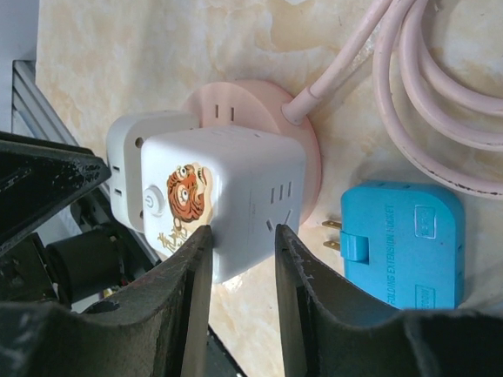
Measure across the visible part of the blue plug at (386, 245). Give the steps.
Actual span ≈ 5.7 cm
Edges: (338, 245), (463, 245)
Span in the image = 463 - 338 = 125 px
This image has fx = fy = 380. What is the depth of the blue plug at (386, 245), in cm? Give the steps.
Distance = focal length × actual span / span in the image = 380 × 5.7 / 125 = 17.3 cm
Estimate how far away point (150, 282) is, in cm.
8.8
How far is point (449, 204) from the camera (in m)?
0.158
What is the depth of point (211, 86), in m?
0.216
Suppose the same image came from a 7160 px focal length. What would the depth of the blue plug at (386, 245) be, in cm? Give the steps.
Distance = focal length × actual span / span in the image = 7160 × 5.7 / 125 = 326.5 cm
